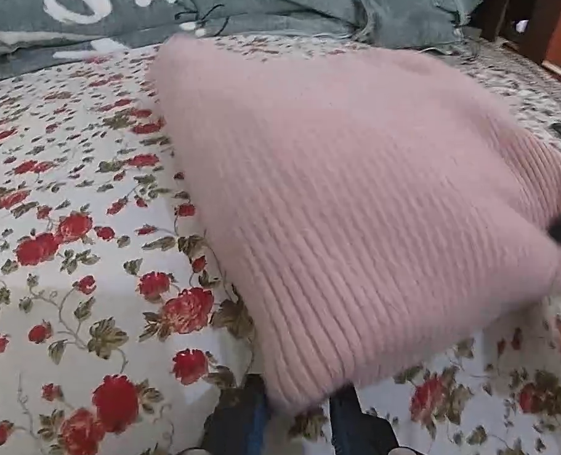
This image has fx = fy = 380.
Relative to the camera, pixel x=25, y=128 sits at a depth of 0.271 m.
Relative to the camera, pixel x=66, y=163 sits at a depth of 0.219 m.
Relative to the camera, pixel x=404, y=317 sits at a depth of 0.099 m.
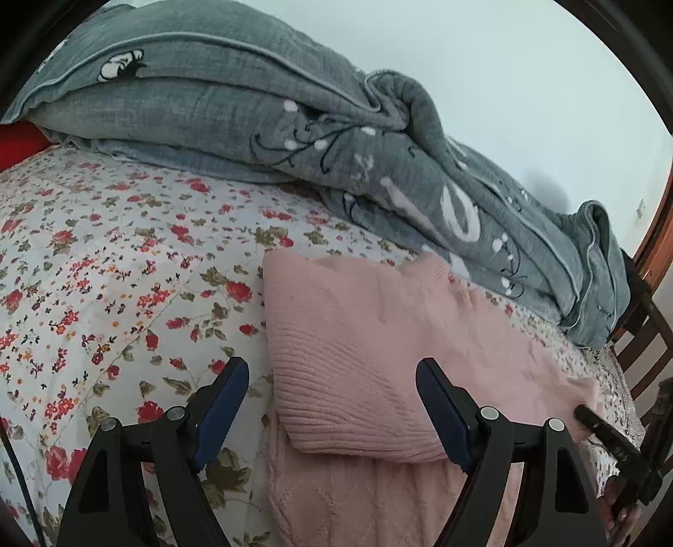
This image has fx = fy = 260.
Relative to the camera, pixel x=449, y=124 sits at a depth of 0.518 m.
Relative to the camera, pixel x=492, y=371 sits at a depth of 0.212 m.
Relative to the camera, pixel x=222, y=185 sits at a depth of 0.286 m.
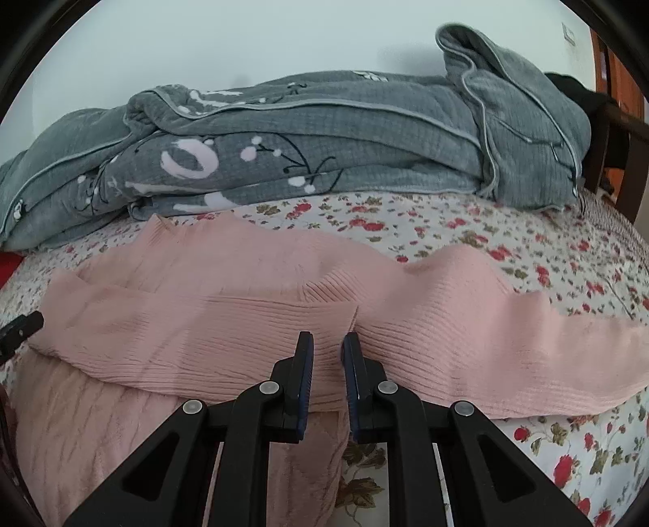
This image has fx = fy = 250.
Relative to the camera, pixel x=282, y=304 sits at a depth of 0.169 m.
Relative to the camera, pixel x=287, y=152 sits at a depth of 0.305 m.
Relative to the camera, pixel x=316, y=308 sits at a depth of 0.163 m.
